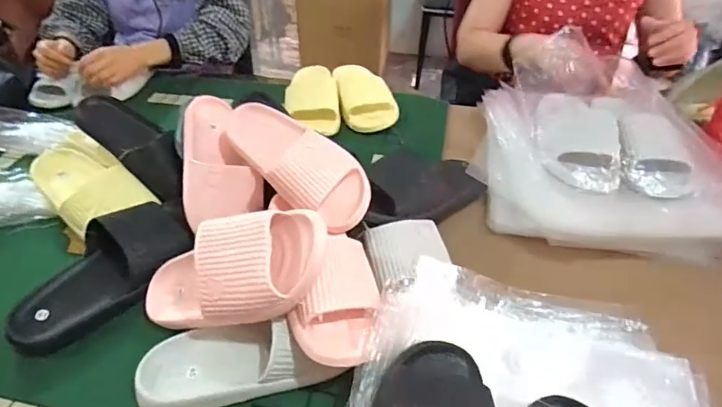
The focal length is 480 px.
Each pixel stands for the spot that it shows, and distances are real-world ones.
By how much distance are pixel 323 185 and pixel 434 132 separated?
14.19 inches

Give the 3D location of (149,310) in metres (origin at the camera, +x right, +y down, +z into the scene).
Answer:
(-0.247, 0.125, 0.556)

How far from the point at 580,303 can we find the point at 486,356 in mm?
179

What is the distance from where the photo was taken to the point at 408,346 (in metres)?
0.485

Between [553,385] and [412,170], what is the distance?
0.305 meters

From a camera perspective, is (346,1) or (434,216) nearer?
(434,216)

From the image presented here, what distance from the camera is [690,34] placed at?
2.642 feet

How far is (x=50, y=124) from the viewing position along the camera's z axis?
857mm

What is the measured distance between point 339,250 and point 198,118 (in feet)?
0.949

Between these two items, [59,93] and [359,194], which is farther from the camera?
[59,93]

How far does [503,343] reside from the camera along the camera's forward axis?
1.663ft

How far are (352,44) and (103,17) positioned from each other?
1.182 meters

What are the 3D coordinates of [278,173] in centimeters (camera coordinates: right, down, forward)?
(-9.9, -3.6, 57.1)

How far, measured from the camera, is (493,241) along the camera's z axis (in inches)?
25.75

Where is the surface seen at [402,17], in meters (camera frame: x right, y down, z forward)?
(0.201, -0.899, 2.294)

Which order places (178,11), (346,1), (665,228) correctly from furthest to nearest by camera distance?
(346,1)
(178,11)
(665,228)

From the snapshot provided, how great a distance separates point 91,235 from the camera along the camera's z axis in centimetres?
60.4

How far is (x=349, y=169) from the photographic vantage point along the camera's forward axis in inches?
23.26

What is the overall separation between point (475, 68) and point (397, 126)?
301mm

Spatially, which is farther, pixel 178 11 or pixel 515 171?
pixel 178 11

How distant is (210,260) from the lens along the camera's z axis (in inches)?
18.68

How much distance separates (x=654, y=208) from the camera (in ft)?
2.176

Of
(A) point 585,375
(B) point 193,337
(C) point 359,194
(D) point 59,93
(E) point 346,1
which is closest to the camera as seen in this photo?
(A) point 585,375
